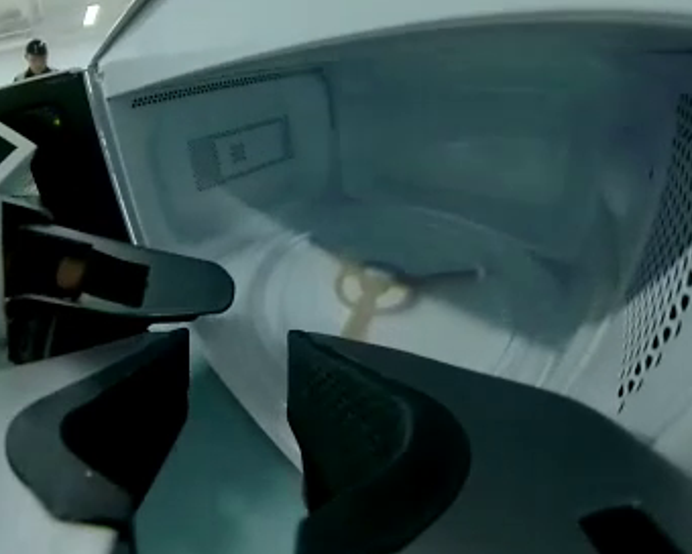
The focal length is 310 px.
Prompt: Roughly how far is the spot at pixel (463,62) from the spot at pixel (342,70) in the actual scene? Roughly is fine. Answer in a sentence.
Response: Between the spot at pixel (463,62) and the spot at pixel (342,70), the distance is 138 millimetres.

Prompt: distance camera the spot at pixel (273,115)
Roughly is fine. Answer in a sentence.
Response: Along the camera's viewing axis, the spot at pixel (273,115) is 305 millimetres out.

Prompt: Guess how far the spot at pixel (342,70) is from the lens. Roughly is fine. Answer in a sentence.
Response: The camera sees the spot at pixel (342,70) at a depth of 307 millimetres.

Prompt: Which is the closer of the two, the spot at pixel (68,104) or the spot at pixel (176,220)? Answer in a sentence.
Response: Between the spot at pixel (68,104) and the spot at pixel (176,220), the lens is nearest to the spot at pixel (68,104).

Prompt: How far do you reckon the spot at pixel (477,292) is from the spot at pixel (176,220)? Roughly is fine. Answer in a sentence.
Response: From the spot at pixel (477,292) to the spot at pixel (176,220) it is 275 millimetres.

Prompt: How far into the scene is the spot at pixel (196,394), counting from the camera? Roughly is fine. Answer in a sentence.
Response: Judging by eye, the spot at pixel (196,394) is 234 millimetres from the camera.

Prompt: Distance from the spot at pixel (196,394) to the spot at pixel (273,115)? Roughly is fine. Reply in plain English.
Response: Straight-line distance, the spot at pixel (273,115) to the spot at pixel (196,394): 291 millimetres.

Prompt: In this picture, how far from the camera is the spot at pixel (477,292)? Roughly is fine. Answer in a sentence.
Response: The depth at the spot at pixel (477,292) is 272 millimetres.

